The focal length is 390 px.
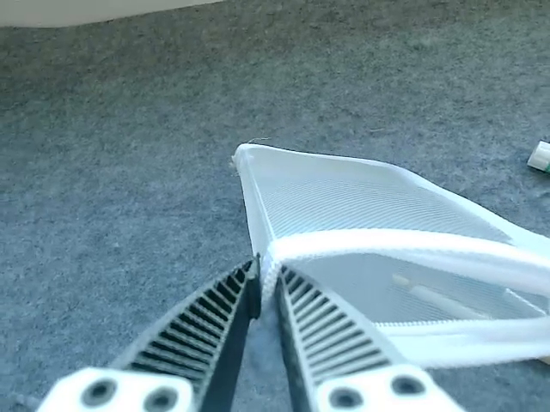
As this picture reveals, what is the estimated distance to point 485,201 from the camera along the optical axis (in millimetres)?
301

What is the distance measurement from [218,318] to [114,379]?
31 mm

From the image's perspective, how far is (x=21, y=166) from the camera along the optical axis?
405mm

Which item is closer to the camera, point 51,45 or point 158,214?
point 158,214

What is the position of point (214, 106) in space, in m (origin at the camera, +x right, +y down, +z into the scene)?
(-0.065, -0.106, 0.404)

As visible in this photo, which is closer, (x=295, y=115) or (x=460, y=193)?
(x=460, y=193)

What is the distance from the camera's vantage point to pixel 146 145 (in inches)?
15.41

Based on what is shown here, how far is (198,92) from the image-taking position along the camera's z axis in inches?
16.48

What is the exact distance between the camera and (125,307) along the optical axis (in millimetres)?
305

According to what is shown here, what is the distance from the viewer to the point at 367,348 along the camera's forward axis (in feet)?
0.288

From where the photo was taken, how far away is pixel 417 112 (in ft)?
1.169

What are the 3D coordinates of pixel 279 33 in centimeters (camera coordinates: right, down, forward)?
(0.3, -20.0, 44.7)

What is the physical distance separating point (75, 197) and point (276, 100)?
21.7 cm

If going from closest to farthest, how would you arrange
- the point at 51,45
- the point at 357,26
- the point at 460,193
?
the point at 460,193 < the point at 357,26 < the point at 51,45

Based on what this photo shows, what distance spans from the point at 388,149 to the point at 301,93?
0.364ft

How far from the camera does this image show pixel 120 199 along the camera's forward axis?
0.362m

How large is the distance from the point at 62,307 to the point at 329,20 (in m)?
0.397

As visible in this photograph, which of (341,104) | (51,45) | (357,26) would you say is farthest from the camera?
(51,45)

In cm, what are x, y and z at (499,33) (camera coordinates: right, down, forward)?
(22.4, -17.6, 39.1)

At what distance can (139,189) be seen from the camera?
1.194ft

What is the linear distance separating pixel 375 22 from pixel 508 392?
372mm

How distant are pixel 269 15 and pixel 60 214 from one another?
321 millimetres

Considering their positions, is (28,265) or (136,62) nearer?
(28,265)
